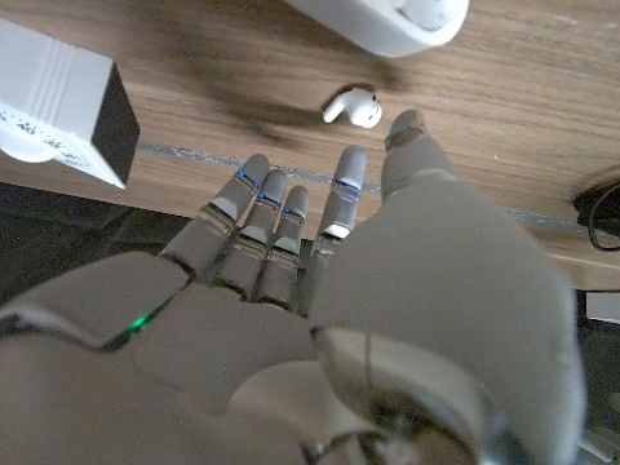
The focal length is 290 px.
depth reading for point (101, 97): 14.7 cm
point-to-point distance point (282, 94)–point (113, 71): 9.3 cm
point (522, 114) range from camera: 15.0 cm
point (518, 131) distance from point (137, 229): 53.8 cm
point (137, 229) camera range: 49.5 cm
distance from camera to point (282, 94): 16.0 cm
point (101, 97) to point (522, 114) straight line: 21.5 cm
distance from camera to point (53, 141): 15.3 cm
